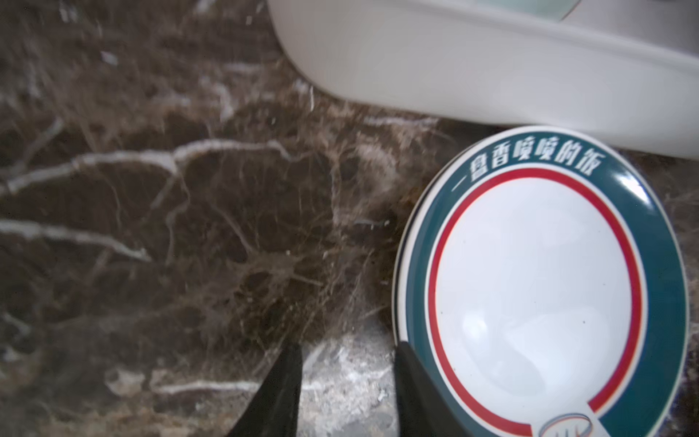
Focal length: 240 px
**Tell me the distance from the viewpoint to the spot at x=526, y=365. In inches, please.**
approx. 5.6 inches

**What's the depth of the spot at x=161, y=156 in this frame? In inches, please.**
approx. 5.0 inches

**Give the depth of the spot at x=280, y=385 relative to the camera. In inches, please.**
approx. 2.8 inches

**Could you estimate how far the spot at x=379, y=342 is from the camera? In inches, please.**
approx. 5.5 inches

